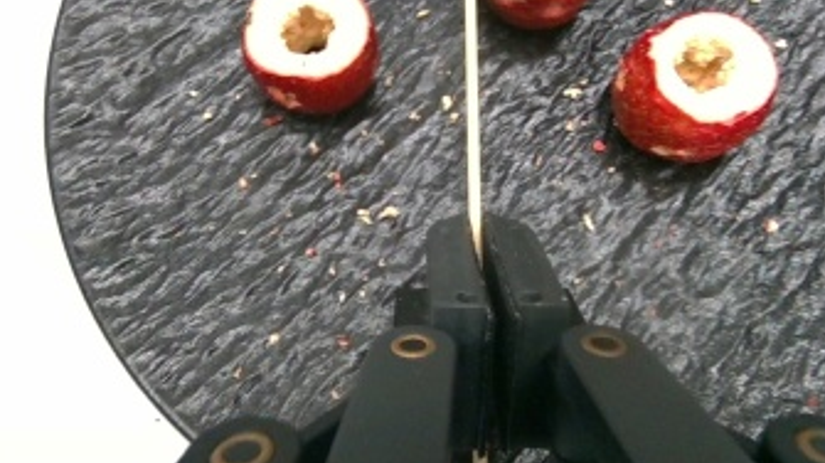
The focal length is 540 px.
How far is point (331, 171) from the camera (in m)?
0.123
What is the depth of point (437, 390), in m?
0.063
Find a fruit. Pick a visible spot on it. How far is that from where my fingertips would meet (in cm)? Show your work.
Where the fingertips would meet: pixel (464, 264), depth: about 11.4 cm
Fruit: pixel (695, 80), depth: about 11.0 cm
Forward = object depth - fingertip depth = 11.0 - 11.4 = -0.4 cm
Right of the fingertips: about 4.8 cm
Down from the fingertips: about -3.8 cm
Distance = sqrt(forward^2 + right^2 + down^2) = sqrt((-0.4)^2 + 4.8^2 + (-3.8)^2) = 6.1 cm
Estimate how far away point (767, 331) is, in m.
0.107
